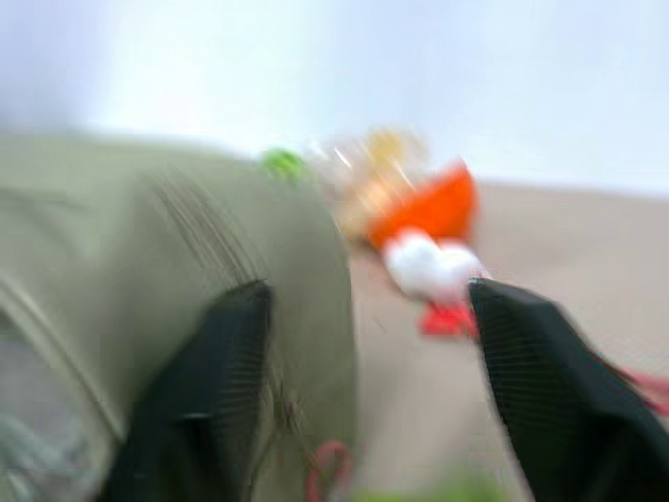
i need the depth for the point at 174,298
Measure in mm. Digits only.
84

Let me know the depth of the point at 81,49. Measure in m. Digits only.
0.81

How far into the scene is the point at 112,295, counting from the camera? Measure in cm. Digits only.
7

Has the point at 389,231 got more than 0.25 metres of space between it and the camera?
Yes

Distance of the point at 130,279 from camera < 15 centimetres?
Yes

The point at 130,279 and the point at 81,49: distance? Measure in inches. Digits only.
38

